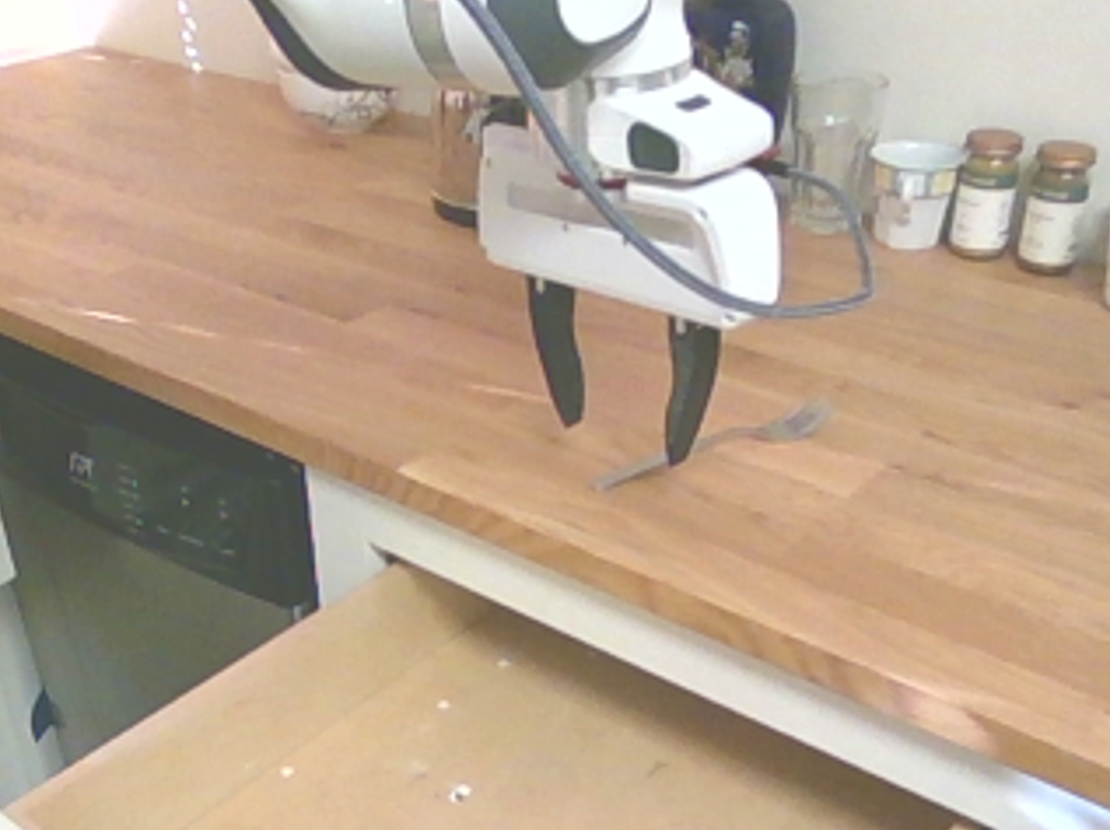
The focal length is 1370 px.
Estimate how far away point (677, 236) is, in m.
0.701
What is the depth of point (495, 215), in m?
0.796
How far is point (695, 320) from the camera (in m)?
0.722
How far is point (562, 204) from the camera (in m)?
0.755
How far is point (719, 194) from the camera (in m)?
0.666
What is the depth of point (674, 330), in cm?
73.7
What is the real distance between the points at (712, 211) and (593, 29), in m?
0.110
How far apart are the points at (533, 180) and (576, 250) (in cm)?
4.6
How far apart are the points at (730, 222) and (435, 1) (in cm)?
17.8
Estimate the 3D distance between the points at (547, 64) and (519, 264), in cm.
20.6
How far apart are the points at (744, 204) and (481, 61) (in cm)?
15.5
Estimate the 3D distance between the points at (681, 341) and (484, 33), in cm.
21.5
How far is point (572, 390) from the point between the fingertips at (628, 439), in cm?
4.7
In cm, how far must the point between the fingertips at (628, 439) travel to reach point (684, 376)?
8.2
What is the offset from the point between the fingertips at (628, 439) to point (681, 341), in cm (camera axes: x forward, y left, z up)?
-8.1, -2.0, 4.7
